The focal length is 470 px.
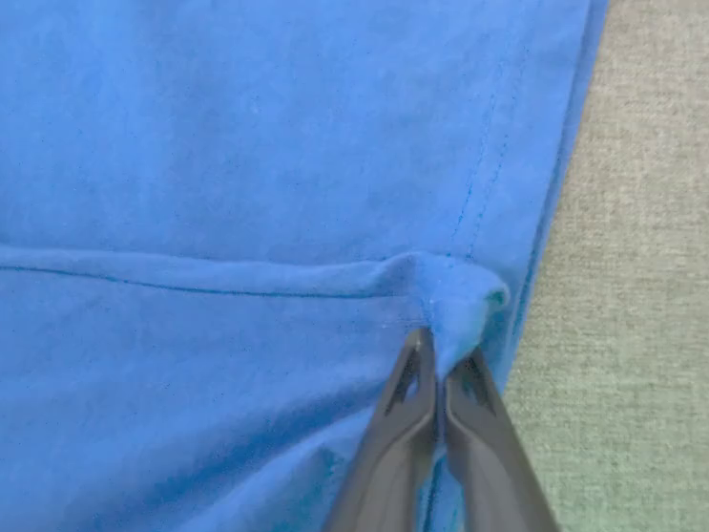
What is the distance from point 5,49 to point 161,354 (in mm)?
95

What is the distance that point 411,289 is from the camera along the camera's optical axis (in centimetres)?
10.0

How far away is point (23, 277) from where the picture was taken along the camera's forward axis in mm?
117

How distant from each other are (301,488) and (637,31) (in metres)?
0.134

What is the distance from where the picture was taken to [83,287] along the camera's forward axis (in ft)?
0.374

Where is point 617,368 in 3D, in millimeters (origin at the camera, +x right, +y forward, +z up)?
(58, 95, -23)

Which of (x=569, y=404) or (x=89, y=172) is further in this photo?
(x=89, y=172)

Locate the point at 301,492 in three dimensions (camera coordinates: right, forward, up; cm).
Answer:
(-1.0, 9.4, -4.4)

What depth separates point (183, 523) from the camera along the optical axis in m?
0.098

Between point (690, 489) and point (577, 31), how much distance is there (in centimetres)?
11.0

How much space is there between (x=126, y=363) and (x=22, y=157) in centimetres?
6.1

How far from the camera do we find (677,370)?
0.092 metres

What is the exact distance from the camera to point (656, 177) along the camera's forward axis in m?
0.101

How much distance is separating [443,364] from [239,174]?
0.066 m

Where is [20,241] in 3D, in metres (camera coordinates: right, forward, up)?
(-0.077, 0.123, 0.006)

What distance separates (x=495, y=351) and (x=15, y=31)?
149mm

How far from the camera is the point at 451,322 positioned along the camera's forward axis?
0.288 ft

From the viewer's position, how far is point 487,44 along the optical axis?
0.364ft

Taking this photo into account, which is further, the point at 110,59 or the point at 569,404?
the point at 110,59

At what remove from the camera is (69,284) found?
0.115 m
